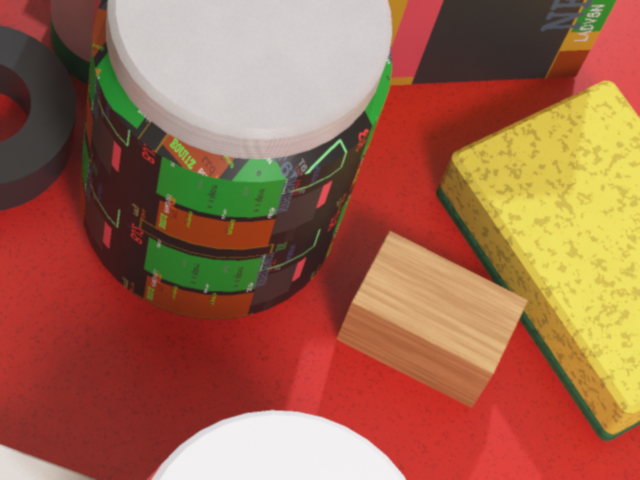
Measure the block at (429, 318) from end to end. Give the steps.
True size ≈ 4.9 cm
Endpoints: (361, 284), (501, 354)
Apparent size = √((501 − 361)² + (354 − 284)²) = 157 px
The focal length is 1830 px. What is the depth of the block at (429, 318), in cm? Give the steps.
Depth = focal length × true size ÷ apparent size = 1830 × 4.9 ÷ 157 = 57.1 cm
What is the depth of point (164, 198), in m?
0.524
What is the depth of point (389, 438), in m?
0.586
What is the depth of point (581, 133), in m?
0.615
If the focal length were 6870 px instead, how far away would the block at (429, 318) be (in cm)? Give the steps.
Depth = focal length × true size ÷ apparent size = 6870 × 4.9 ÷ 157 = 214.4 cm
